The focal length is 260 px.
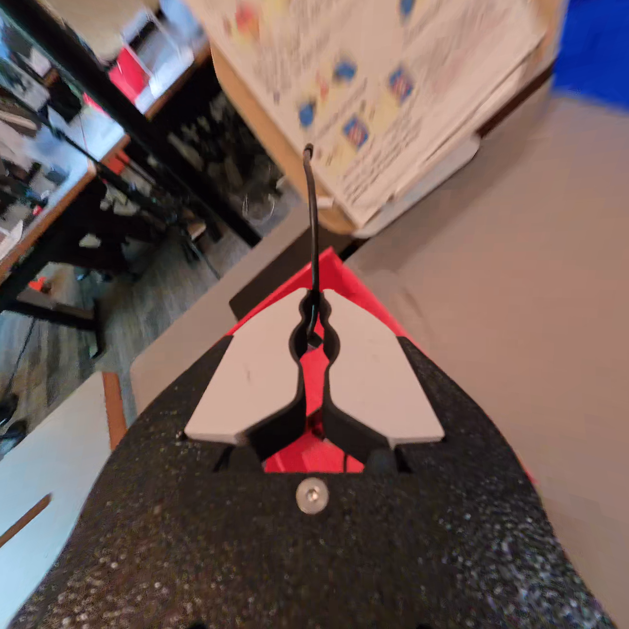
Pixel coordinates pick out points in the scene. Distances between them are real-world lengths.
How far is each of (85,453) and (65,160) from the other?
154.0 centimetres

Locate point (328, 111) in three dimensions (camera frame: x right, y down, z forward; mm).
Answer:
(14, -205, 266)

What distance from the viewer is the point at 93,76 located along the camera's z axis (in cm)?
42.3

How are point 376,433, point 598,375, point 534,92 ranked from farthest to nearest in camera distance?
point 534,92
point 598,375
point 376,433

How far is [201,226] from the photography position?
177.3 centimetres

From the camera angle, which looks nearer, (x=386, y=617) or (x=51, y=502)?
(x=386, y=617)

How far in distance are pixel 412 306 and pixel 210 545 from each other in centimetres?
35.9

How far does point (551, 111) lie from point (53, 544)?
3.281 feet

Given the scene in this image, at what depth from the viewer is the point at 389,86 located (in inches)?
10.69

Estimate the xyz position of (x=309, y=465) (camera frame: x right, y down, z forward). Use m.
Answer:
(-0.007, 0.196, 0.344)

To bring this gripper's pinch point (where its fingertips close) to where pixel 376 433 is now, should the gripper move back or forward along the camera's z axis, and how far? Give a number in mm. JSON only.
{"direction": "back", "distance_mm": 79}

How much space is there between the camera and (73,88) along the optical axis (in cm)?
164.4

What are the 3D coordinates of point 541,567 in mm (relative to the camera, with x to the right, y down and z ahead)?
(37, 41, 43)

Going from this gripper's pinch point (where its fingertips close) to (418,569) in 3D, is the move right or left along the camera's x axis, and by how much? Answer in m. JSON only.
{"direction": "right", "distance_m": 0.016}

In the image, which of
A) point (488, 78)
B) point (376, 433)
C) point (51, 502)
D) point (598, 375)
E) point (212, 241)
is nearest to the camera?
point (376, 433)

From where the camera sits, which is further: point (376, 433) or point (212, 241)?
point (212, 241)

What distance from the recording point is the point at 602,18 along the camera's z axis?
29.1 centimetres

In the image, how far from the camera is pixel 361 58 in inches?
10.07

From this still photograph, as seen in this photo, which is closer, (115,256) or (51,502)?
(51,502)

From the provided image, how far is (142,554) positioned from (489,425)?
7.5cm

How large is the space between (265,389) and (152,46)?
6.606 feet

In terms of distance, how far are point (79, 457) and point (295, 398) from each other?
0.614m

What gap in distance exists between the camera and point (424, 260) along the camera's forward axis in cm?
38.0

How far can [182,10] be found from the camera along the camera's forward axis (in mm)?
1160

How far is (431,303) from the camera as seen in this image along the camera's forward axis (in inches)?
14.00

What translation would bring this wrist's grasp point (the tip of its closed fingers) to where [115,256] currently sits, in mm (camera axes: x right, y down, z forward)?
(-1477, -419, 1816)

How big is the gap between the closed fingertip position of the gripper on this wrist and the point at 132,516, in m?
0.111
